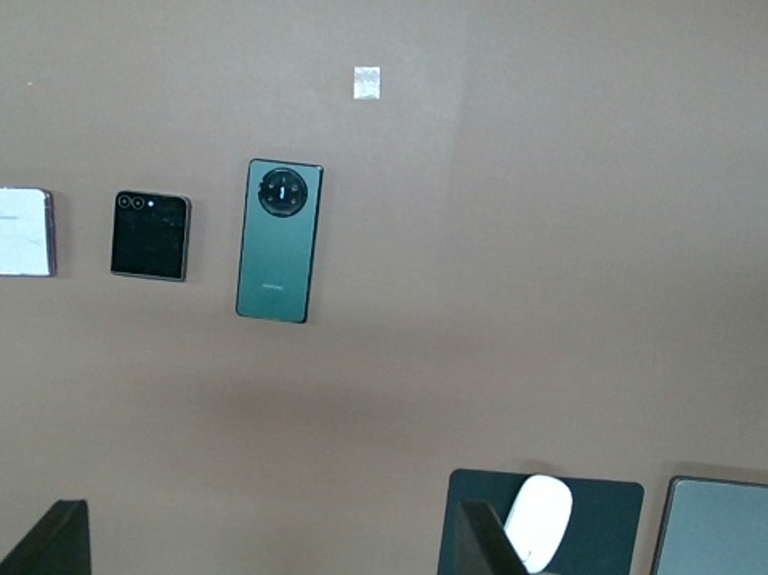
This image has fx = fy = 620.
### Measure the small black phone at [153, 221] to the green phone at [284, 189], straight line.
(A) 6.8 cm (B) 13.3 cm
B

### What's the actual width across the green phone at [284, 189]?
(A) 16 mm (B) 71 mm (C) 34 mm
B

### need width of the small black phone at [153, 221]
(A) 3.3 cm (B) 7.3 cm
B

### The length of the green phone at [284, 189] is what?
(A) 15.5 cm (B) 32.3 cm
A

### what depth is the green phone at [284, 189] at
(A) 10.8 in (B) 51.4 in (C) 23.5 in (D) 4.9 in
C

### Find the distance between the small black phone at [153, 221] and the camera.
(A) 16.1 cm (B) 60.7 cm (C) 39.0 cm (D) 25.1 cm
B

